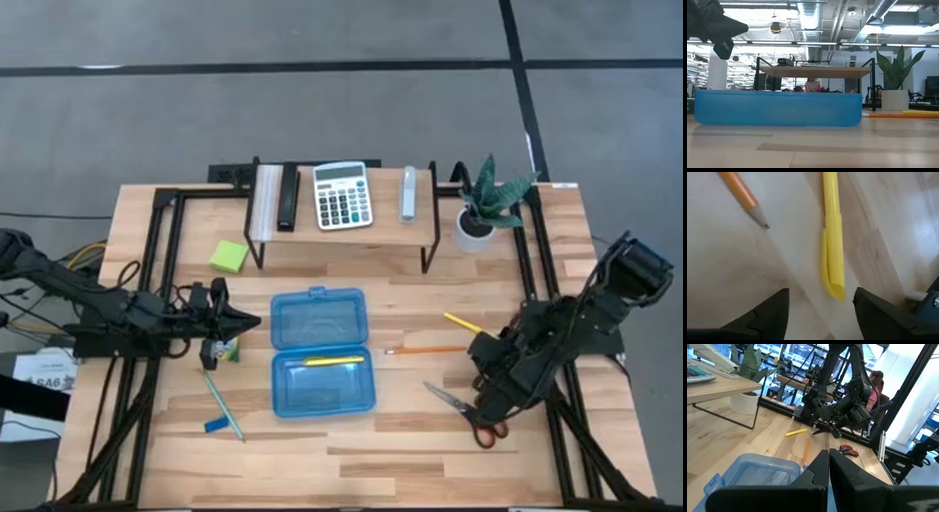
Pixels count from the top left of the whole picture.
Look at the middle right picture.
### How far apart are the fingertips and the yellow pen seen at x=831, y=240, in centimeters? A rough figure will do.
The fingertips are 4 cm from the yellow pen seen at x=831, y=240.

